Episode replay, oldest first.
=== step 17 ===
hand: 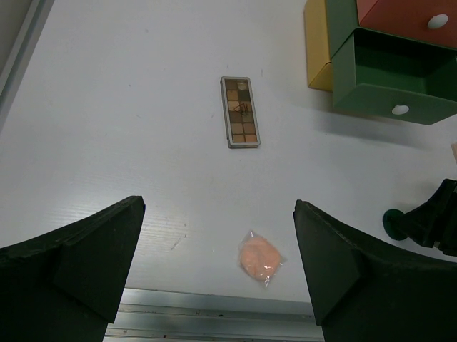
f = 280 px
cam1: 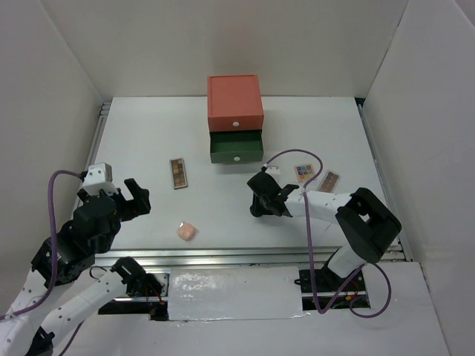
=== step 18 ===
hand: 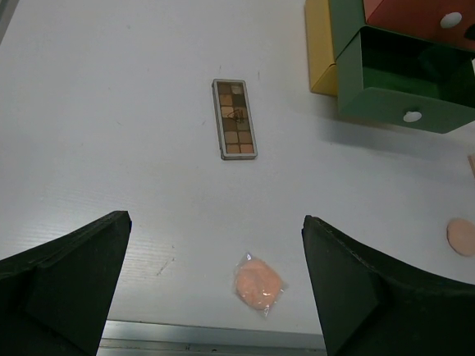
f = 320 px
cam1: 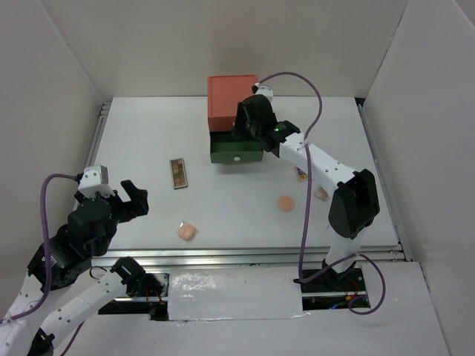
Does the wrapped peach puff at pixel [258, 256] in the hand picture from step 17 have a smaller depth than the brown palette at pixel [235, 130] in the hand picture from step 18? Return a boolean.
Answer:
true
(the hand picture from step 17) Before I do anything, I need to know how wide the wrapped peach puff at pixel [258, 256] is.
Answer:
0.061 metres
